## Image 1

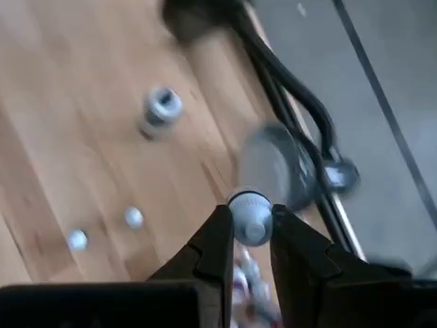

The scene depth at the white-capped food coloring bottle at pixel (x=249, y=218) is 100 millimeters.
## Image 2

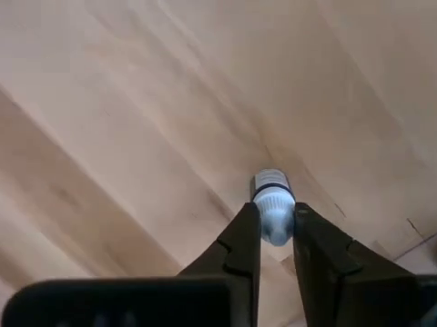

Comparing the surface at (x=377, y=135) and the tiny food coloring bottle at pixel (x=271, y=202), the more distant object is the surface at (x=377, y=135).
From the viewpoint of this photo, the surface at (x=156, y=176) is 155 millimeters away.
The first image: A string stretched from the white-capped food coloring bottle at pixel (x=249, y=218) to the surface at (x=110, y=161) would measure 299 millimeters.
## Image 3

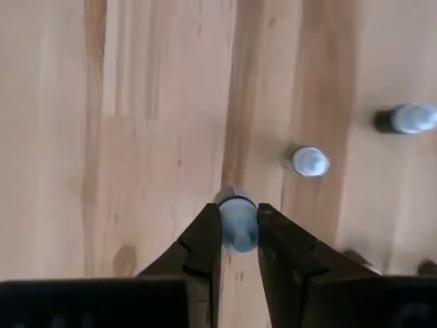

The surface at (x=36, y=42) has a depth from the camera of 199 millimeters.
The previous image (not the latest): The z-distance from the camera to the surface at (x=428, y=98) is 127 millimeters.
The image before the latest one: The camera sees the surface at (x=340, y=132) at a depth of 136 millimeters.
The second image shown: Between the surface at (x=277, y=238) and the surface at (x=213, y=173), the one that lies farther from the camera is the surface at (x=213, y=173).
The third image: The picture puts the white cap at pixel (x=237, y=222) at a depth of 98 millimeters.
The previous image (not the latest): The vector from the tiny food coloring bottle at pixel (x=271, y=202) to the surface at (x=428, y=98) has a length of 92 millimeters.
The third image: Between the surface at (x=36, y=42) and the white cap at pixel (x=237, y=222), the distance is 195 millimeters.
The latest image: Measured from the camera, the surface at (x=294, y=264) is 64 millimeters away.
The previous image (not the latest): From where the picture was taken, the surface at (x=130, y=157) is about 154 millimeters away.
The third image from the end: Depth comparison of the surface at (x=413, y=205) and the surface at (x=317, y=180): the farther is the surface at (x=413, y=205).
